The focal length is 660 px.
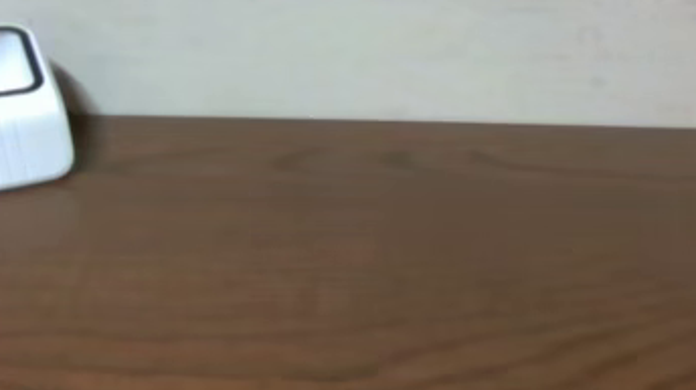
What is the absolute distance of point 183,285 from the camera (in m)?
0.388

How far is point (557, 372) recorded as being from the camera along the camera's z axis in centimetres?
33.5

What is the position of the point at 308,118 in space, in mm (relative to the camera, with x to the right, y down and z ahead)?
(-36, -71, 617)

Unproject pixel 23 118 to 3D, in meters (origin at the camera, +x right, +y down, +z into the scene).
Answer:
(-0.223, -0.053, 0.460)

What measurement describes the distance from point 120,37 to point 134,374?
0.345m

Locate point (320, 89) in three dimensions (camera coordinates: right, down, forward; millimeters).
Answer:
(-24, -96, 605)

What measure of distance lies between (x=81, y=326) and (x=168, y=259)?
0.239 feet

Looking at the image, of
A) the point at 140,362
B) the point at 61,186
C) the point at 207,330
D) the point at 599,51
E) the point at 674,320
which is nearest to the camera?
the point at 140,362

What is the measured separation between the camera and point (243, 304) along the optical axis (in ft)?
1.237

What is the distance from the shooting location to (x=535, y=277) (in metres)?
0.410

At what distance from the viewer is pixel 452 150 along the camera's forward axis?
1.875ft

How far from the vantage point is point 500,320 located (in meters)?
0.372

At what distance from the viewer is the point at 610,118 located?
63.5cm

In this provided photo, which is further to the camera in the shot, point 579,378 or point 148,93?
point 148,93

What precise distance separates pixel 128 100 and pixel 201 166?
127mm

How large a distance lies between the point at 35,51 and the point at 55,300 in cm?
22.6

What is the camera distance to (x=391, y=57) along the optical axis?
23.39 inches

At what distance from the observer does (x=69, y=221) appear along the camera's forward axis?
446 mm

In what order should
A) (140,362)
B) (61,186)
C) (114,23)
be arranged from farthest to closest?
(114,23) → (61,186) → (140,362)

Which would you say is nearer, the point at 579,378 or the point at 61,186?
the point at 579,378

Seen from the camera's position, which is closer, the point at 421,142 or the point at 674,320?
the point at 674,320

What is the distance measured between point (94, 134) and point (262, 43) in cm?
16.3

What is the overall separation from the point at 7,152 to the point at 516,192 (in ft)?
1.219
